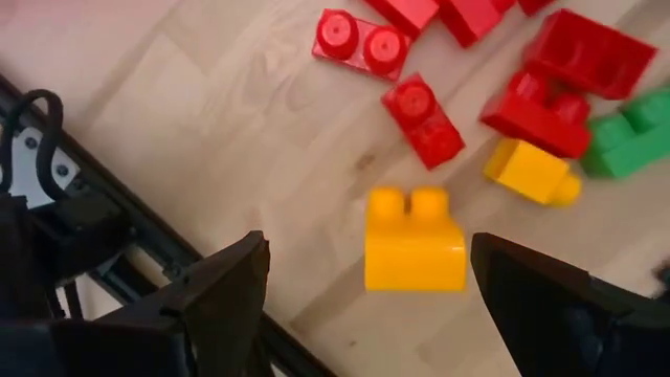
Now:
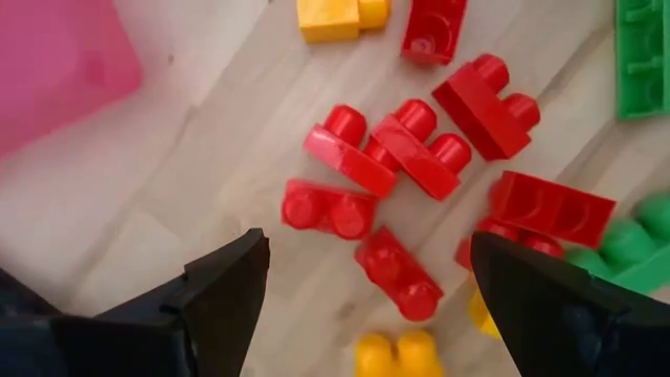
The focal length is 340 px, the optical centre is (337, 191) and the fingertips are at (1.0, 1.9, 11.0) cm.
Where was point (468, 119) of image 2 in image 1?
out of view
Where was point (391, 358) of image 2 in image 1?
[403, 212]
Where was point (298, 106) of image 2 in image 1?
out of view
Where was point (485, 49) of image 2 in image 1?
out of view
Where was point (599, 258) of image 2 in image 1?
[623, 121]
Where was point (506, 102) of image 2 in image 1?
out of view
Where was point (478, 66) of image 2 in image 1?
out of view
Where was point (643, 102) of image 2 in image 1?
out of view
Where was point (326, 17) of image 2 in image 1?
out of view
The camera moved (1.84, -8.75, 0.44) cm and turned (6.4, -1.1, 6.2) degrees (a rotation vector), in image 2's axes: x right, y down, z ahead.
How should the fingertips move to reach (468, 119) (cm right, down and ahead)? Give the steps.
In image 1: out of view, so can't triangulate
Estimated depth ≈ 21.7 cm
Right of the camera = (x - centre x) * depth / focal length = (468 - 337) * 21.7 / 340 = 8.4 cm
Down from the camera = (y - centre y) * depth / focal length = (119 - 191) * 21.7 / 340 = -4.6 cm
From the fingertips = (right, down, depth) - fingertips = (8.4, -4.6, 21.7) - (1.0, 1.9, 11.0) = (7.4, -6.5, 10.7) cm
Would closing now pinch that exact spot? no
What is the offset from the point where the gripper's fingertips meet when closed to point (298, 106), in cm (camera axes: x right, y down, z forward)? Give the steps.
In image 1: out of view, so can't triangulate
Estimated depth ≈ 24.5 cm
Right of the camera = (x - centre x) * depth / focal length = (298 - 337) * 24.5 / 340 = -2.8 cm
Down from the camera = (y - centre y) * depth / focal length = (106 - 191) * 24.5 / 340 = -6.1 cm
From the fingertips = (right, down, depth) - fingertips = (-2.8, -6.1, 24.5) - (1.0, 1.9, 11.0) = (-3.8, -8.0, 13.5) cm
Would closing now pinch that exact spot? no
